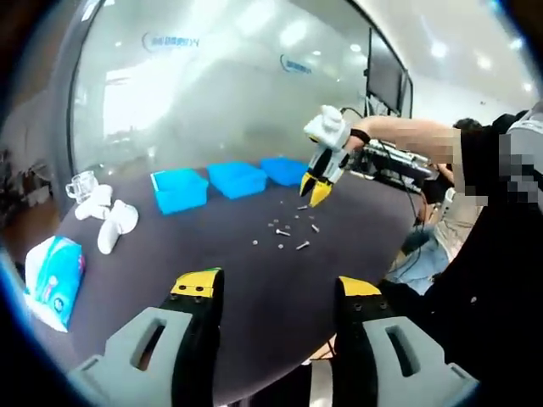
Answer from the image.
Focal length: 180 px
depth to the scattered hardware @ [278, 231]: 0.326 metres
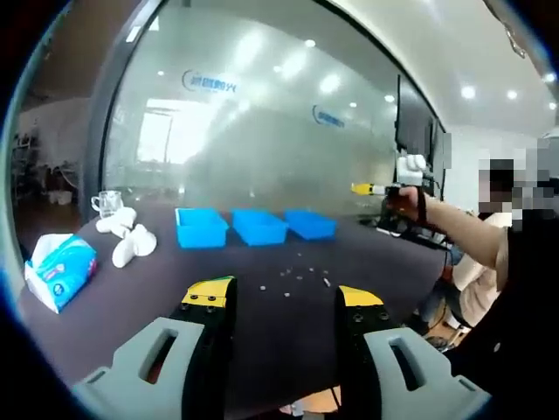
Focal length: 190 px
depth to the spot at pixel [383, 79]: 1.109 metres
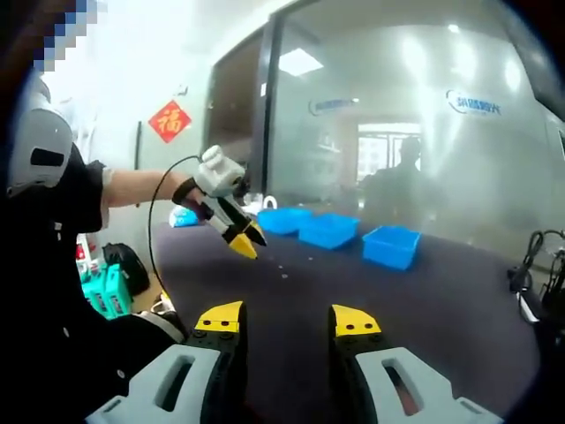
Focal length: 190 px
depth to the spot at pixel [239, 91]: 1.237 metres
